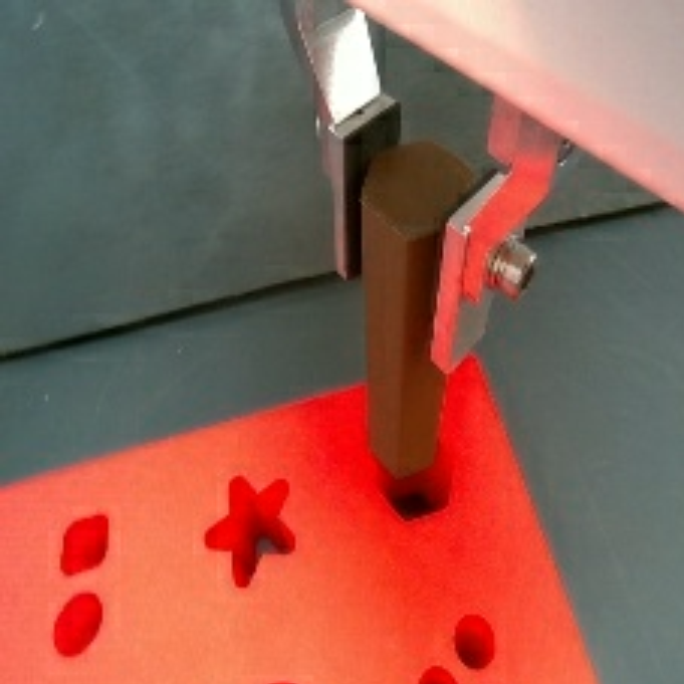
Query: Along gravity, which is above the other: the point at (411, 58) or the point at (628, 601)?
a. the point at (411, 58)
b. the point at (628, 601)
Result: a
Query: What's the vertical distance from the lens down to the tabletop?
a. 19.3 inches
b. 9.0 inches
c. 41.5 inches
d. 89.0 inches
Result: b
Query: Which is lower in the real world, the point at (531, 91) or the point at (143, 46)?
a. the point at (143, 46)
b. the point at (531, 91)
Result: a
